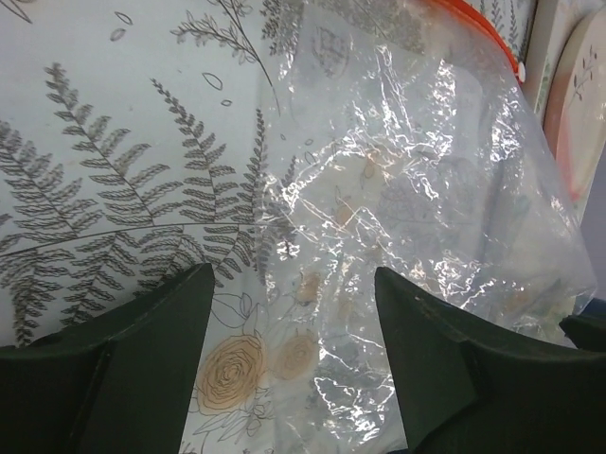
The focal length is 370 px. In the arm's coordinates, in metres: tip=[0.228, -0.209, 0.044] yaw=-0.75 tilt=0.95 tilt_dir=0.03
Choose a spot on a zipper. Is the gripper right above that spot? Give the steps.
Zipper: at (476, 19)
Going straight down, the gripper lands at: (251, 259)
Gap right in the picture ≈ 0.178 m
Gap up in the picture ≈ 0.127 m
Picture right, in the arm's axes = (cos(yaw), sin(yaw)) = (cos(-0.75), sin(-0.75)) = (0.732, -0.682)
Picture up, in the arm's axes = (-sin(yaw), cos(yaw)) = (0.682, 0.732)
Move = gap right × picture right + gap up × picture up = 0.178 × (0.732, -0.682) + 0.127 × (0.682, 0.732) = (0.217, -0.028) m
New position = tip + move = (0.228, -0.209) + (0.217, -0.028) = (0.445, -0.237) m
Length of the move = √(0.217² + (-0.028)²) = 0.219 m
Lined up (within 0.02 m)? 0.219 ≥ 0.02, so no
